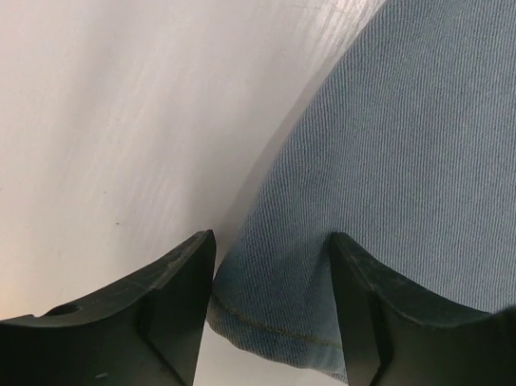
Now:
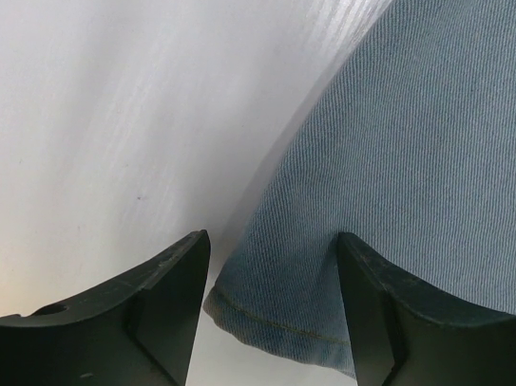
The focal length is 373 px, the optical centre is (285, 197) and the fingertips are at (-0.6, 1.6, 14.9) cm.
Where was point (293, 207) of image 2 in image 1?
[285, 209]
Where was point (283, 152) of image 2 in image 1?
[276, 154]
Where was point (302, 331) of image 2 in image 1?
[298, 335]
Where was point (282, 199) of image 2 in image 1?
[274, 202]
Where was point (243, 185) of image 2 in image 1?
[236, 188]
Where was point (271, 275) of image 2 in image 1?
[263, 278]
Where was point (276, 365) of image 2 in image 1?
[269, 369]
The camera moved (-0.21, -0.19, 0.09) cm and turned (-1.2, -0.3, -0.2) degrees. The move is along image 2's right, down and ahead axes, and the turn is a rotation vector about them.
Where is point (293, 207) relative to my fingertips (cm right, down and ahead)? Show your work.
Match in image 1: (285, 209)
Lens distortion: small
Corrected for the turn = (285, 209) rotated by (1.2, 0.3, 0.2) degrees = (287, 201)
Disparity in x = 287 - 293 = -6 px, too small to triangulate
Estimated depth ≈ 14.1 cm
Right of the camera = (x - centre x) × depth / focal length = (293 - 285) × 14.1 / 373 = 0.3 cm
Down from the camera = (y - centre y) × depth / focal length = (207 - 197) × 14.1 / 373 = 0.4 cm
Offset = (right, down, depth) - fingertips = (0.3, 0.4, 14.1) - (-0.6, 1.6, 14.9) = (0.9, -1.2, -0.8) cm
Between the fingers? maybe
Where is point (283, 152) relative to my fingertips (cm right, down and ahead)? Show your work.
Match in image 1: (276, 154)
Lens distortion: small
Corrected for the turn = (276, 154) rotated by (1.2, 0.3, 0.2) degrees = (278, 146)
Disparity in y = 146 - 152 = -6 px, too small to triangulate
Estimated depth ≈ 13.7 cm
Right of the camera = (x - centre x) × depth / focal length = (283 - 285) × 13.7 / 373 = -0.1 cm
Down from the camera = (y - centre y) × depth / focal length = (152 - 197) × 13.7 / 373 = -1.7 cm
Offset = (right, down, depth) - fingertips = (-0.1, -1.7, 13.7) - (-0.6, 1.6, 14.9) = (0.5, -3.3, -1.2) cm
Between the fingers? no
